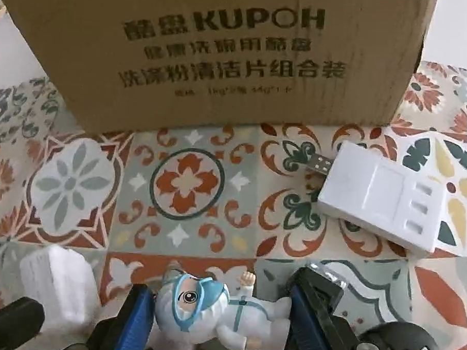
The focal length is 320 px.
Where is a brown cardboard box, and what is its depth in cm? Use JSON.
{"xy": [265, 0], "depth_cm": 12.4}
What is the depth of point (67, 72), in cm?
16.8
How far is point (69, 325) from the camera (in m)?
0.14
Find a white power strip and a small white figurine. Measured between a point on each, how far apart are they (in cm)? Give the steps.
White power strip: pixel (368, 190), depth ≈ 16.8 cm
Small white figurine: pixel (196, 310), depth ≈ 10.5 cm
Gap across the image ≈ 10.3 cm
Depth gap = 16.8 - 10.5 = 6.3 cm
Distance = √(gap across the image² + depth gap²) = √(10.3² + 6.3²) = 12.1 cm
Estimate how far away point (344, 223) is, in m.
0.18
